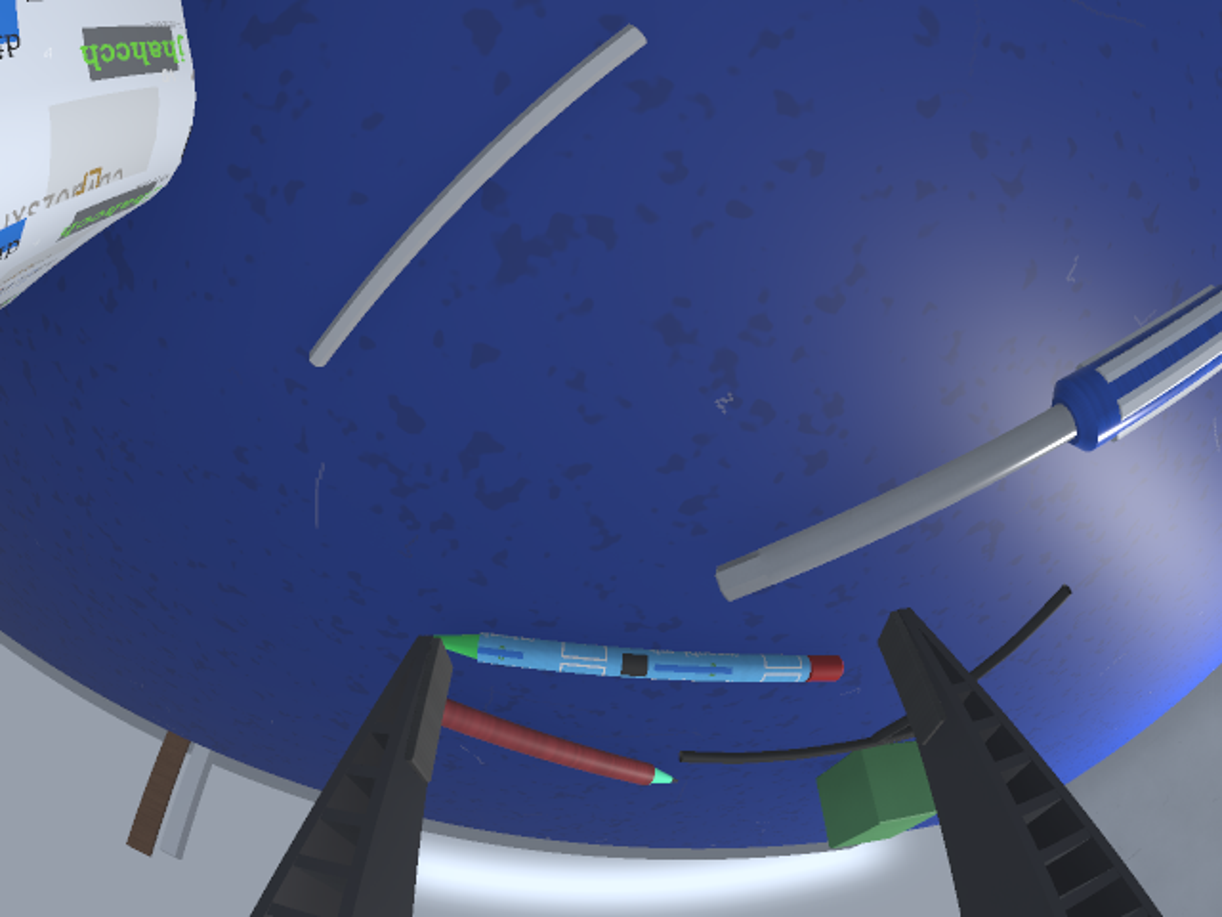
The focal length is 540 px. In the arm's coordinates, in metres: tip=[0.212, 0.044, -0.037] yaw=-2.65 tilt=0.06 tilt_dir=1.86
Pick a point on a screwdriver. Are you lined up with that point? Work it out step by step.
Screwdriver: pixel (1075, 417)
Spot straight below the gripper: (663, 550)
Gap right in the image ≈ 0.083 m
Gap up in the image ≈ 0.041 m
Image right, in the arm's axes = (cos(yaw), sin(yaw)) = (cos(-2.65), sin(-2.65)) = (-0.882, -0.472)
Image up, in the arm's axes = (-sin(yaw), cos(yaw)) = (0.472, -0.882)
Move = gap right × image right + gap up × image up = 0.083 × (-0.882, -0.472) + 0.041 × (0.472, -0.882) = (-0.054, -0.075) m
New position = tip + move = (0.212, 0.044) + (-0.054, -0.075) = (0.158, -0.031) m
Distance to move = √((-0.054)² + (-0.075)²) = 0.092 m
Lined up (within 0.02 m)? 0.092 ≥ 0.02, so no
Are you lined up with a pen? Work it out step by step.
Pen: pixel (642, 660)
Spot straight below the gripper: (663, 550)
Gap right in the image ≈ -0.004 m
Gap up in the image ≈ -0.037 m
Image right, in the arm's axes = (cos(yaw), sin(yaw)) = (cos(-2.65), sin(-2.65)) = (-0.882, -0.472)
Image up, in the arm's axes = (-sin(yaw), cos(yaw)) = (0.472, -0.882)
Move = gap right × image right + gap up × image up = -0.004 × (-0.882, -0.472) + (-0.037) × (0.472, -0.882) = (-0.014, 0.035) m
New position = tip + move = (0.212, 0.044) + (-0.014, 0.035) = (0.198, 0.079) m
Distance to move = √((-0.014)² + 0.035²) = 0.038 m
Lined up (within 0.02 m)? 0.038 ≥ 0.02, so no
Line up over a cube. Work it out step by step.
Cube: pixel (875, 793)
Spot straight below the gripper: (663, 550)
Gap right in the image ≈ 0.093 m
Gap up in the image ≈ -0.134 m
Image right, in the arm's axes = (cos(yaw), sin(yaw)) = (cos(-2.65), sin(-2.65)) = (-0.882, -0.472)
Image up, in the arm's axes = (-sin(yaw), cos(yaw)) = (0.472, -0.882)
Move = gap right × image right + gap up × image up = 0.093 × (-0.882, -0.472) + (-0.134) × (0.472, -0.882) = (-0.145, 0.074) m
New position = tip + move = (0.212, 0.044) + (-0.145, 0.074) = (0.067, 0.118) m
Distance to move = √((-0.145)² + 0.074²) = 0.163 m
Lined up to begin with (within 0.02 m)? 0.163 ≥ 0.02, so no
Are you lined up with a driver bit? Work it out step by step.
Driver bit: pixel (474, 180)
Spot straight below the gripper: (663, 550)
Gap right in the image ≈ -0.028 m
Gap up in the image ≈ 0.077 m
Image right, in the arm's axes = (cos(yaw), sin(yaw)) = (cos(-2.65), sin(-2.65)) = (-0.882, -0.472)
Image up, in the arm's axes = (-sin(yaw), cos(yaw)) = (0.472, -0.882)
Move = gap right × image right + gap up × image up = -0.028 × (-0.882, -0.472) + 0.077 × (0.472, -0.882) = (0.061, -0.055) m
New position = tip + move = (0.212, 0.044) + (0.061, -0.055) = (0.273, -0.011) m
Distance to move = √(0.061² + (-0.055)²) = 0.082 m
Lined up (within 0.02 m)? 0.082 ≥ 0.02, so no
